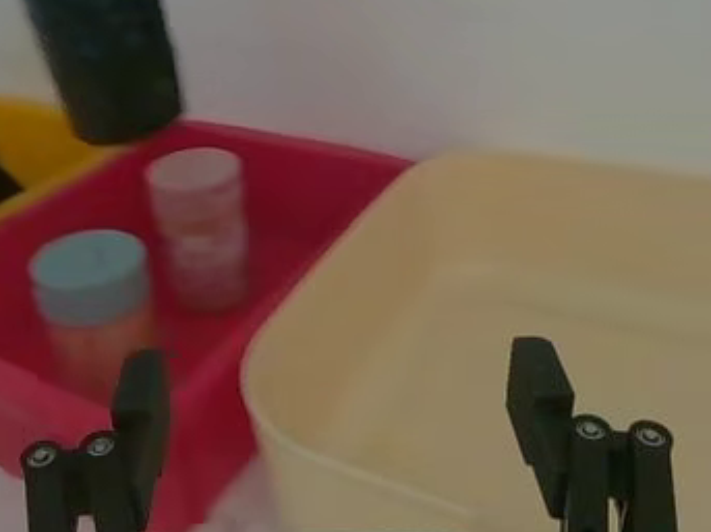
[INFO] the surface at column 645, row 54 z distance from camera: 400 mm
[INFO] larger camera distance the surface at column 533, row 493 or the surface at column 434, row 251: The surface at column 434, row 251
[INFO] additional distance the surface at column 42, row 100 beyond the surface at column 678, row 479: 220 mm
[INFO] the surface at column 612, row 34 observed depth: 401 mm
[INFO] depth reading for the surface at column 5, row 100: 573 mm
